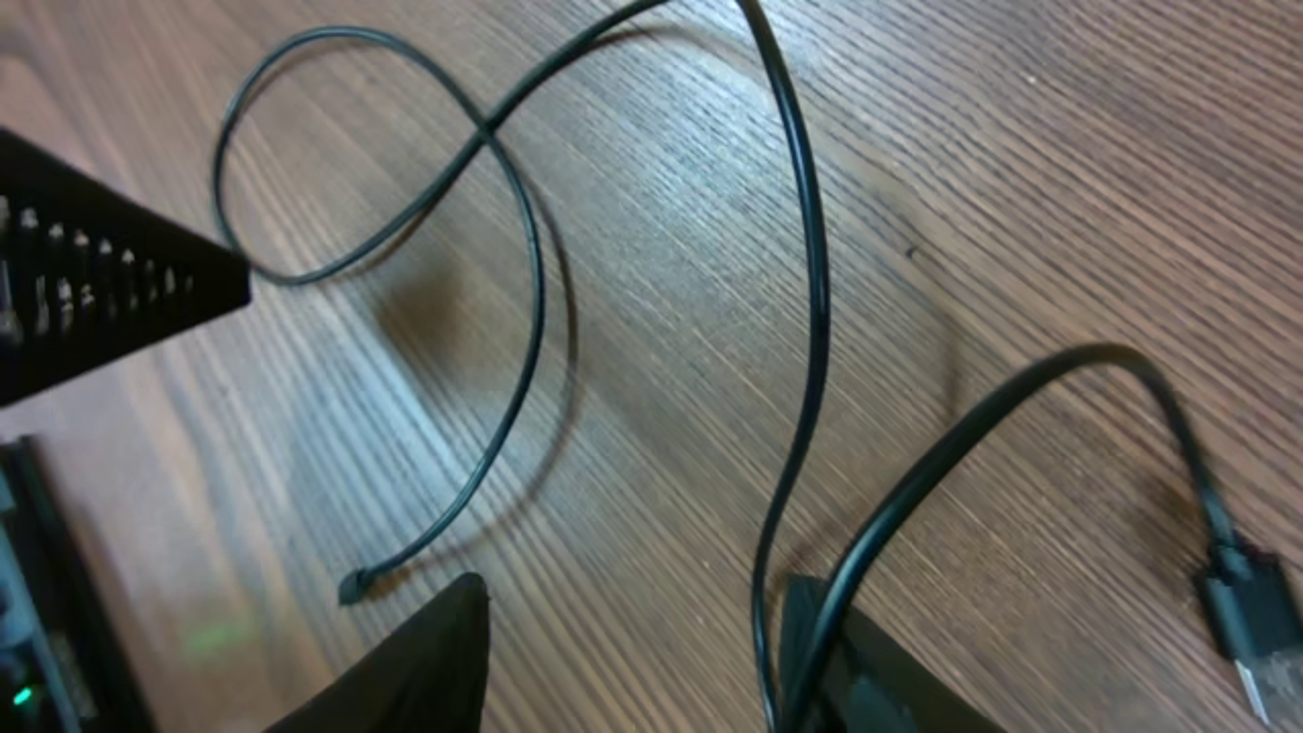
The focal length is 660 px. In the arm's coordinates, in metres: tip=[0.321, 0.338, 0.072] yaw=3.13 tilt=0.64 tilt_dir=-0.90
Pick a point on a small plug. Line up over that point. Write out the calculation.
Small plug: pixel (1242, 583)
Where the gripper would land: (781, 518)
Gap right in the image ≈ 0.090 m
Gap up in the image ≈ -0.004 m
Image right, in the arm's axes = (cos(yaw), sin(yaw)) = (cos(3.13), sin(3.13)) = (-1.000, 0.012)
Image up, in the arm's axes = (-sin(yaw), cos(yaw)) = (-0.012, -1.000)
Move = gap right × image right + gap up × image up = 0.090 × (-1.000, 0.012) + (-0.004) × (-0.012, -1.000) = (-0.090, 0.005) m
Target = tip + move = (0.321, 0.338) + (-0.090, 0.005) = (0.231, 0.343) m
Length of the move = √((-0.090)² + 0.005²) = 0.090 m
Lined up already (within 0.02 m)? 0.090 ≥ 0.02, so no
